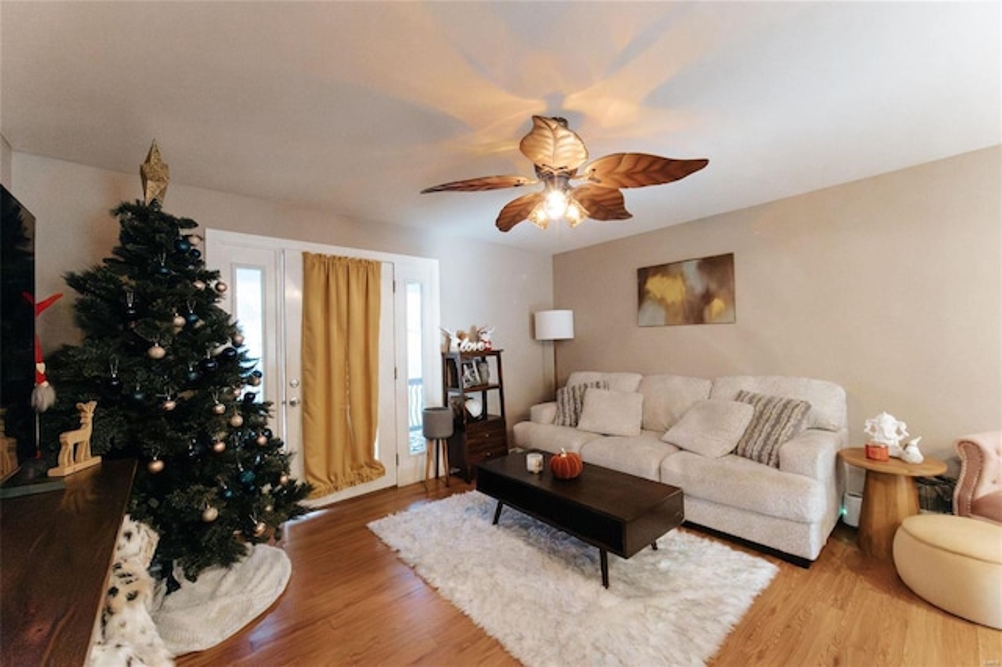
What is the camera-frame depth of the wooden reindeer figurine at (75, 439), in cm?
170.0
